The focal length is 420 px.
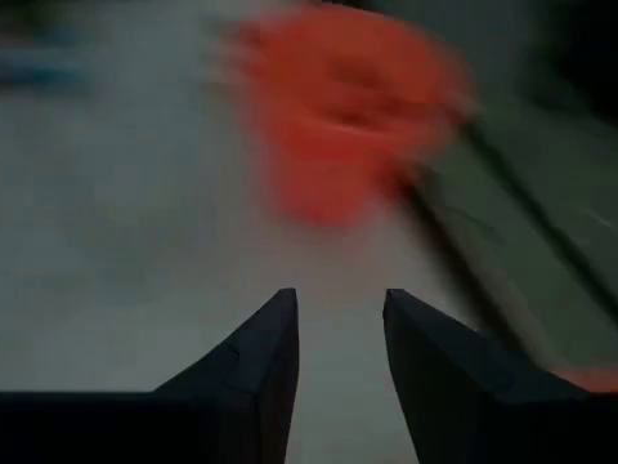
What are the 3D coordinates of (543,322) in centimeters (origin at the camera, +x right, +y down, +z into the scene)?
(69.6, 26.9, 123.6)

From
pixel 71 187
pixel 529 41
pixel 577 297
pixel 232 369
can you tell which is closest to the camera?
pixel 232 369

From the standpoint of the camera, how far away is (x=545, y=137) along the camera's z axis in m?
1.753

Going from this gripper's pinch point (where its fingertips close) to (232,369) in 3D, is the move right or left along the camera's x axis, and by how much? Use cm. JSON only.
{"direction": "left", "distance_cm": 2.1}

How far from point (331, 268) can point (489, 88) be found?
1.899m

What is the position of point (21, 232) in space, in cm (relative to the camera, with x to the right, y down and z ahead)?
(-22.0, 0.1, 31.5)

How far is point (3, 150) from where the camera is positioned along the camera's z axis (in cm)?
35.8

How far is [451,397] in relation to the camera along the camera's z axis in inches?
2.74

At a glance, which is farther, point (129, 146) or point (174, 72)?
point (174, 72)

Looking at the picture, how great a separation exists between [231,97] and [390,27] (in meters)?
0.181

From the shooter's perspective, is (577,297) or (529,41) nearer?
(577,297)

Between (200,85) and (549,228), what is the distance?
141.5cm

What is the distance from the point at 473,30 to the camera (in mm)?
2158

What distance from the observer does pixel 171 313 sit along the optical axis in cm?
29.4

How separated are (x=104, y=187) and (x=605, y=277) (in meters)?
1.557

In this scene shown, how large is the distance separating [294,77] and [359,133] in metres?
0.127

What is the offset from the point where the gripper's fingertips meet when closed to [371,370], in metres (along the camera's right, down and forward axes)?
(0.033, 0.076, 0.178)

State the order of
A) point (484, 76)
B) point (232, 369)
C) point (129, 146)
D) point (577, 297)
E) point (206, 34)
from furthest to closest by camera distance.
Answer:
point (484, 76) → point (577, 297) → point (206, 34) → point (129, 146) → point (232, 369)

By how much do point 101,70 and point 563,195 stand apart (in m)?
1.639

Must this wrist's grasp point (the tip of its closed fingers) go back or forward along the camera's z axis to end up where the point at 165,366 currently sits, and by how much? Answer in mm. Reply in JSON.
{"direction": "forward", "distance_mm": 164}

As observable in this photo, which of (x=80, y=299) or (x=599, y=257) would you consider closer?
(x=80, y=299)

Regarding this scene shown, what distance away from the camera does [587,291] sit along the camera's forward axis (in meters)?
1.334

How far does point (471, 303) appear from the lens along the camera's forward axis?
1.064 feet

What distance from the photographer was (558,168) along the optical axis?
5.433ft

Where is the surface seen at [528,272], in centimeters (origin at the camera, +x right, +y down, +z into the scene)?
(70.5, 13.0, 134.4)

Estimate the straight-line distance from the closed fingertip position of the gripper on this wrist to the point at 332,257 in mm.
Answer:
228

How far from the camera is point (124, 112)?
1.318 feet
